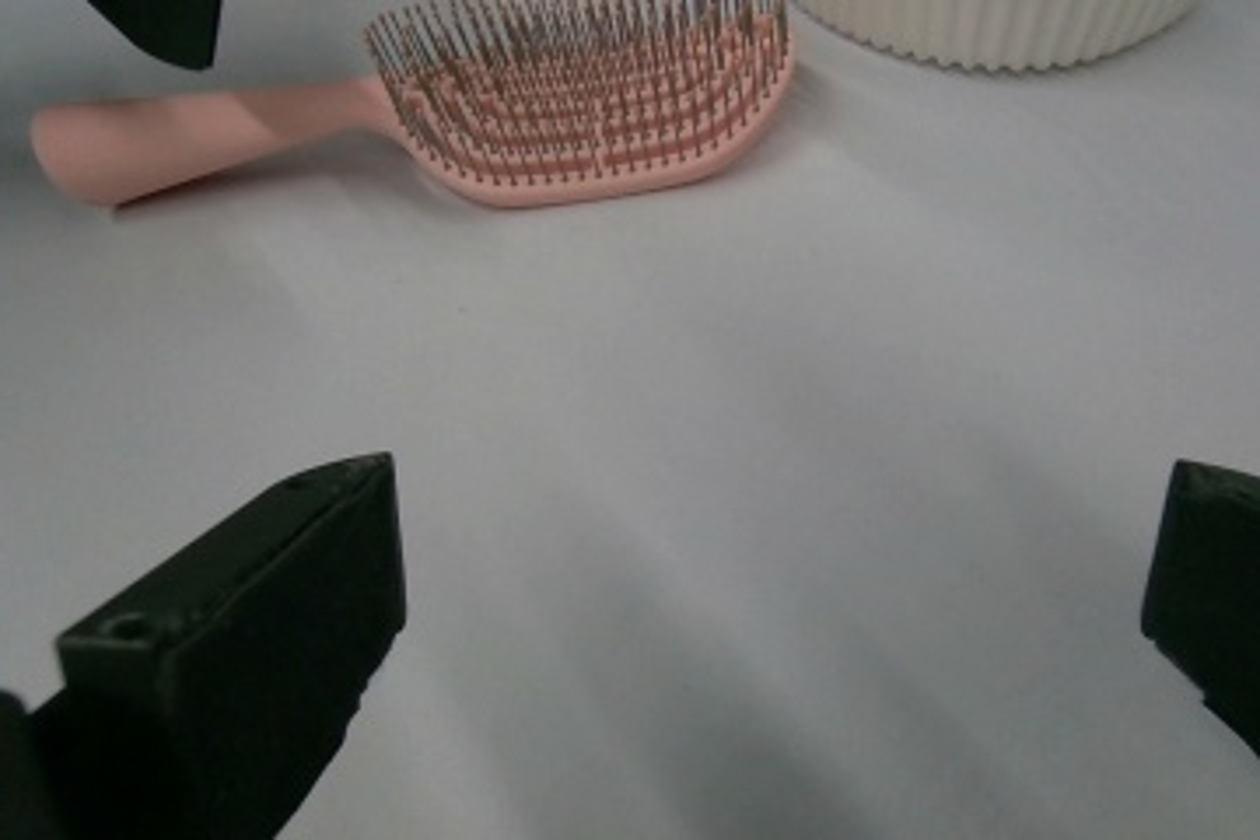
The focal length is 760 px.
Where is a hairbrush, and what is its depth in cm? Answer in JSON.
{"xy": [554, 99], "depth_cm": 22.6}
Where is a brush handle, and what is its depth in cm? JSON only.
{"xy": [127, 148], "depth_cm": 22.2}
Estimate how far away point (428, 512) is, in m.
0.166
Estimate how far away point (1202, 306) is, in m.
0.173
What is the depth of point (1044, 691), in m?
0.131
